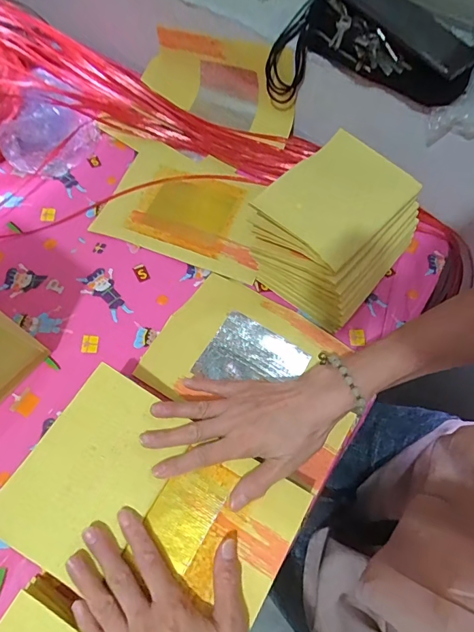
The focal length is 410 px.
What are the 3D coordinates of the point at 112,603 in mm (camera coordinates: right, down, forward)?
(-96, 220, 315)

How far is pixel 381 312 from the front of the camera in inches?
19.71

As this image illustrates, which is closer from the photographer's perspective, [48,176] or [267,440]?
[267,440]

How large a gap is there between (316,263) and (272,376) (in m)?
0.136

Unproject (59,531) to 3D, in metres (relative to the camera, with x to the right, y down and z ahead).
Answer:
(-0.149, 0.182, 0.346)

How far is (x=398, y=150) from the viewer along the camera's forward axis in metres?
0.528

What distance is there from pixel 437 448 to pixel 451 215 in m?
0.316

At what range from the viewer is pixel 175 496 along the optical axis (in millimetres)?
366

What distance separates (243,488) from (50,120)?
1.767 ft

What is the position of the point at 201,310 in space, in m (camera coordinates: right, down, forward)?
(-0.042, -0.006, 0.493)

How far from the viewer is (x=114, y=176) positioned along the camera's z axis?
0.595 metres

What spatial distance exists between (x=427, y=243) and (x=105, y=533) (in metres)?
0.497

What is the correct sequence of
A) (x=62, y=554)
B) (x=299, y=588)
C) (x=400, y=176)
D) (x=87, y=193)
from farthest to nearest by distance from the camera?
(x=87, y=193)
(x=299, y=588)
(x=400, y=176)
(x=62, y=554)

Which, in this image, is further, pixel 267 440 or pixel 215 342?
pixel 215 342

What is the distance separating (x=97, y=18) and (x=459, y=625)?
0.898 meters

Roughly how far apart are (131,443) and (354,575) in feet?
0.936

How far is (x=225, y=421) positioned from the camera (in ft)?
1.241

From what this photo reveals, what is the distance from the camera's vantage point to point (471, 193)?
510 mm

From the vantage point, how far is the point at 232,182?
580mm

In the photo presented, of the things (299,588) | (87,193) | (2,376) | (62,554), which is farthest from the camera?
(87,193)

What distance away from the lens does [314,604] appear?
48.8 centimetres

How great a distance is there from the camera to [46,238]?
539 mm
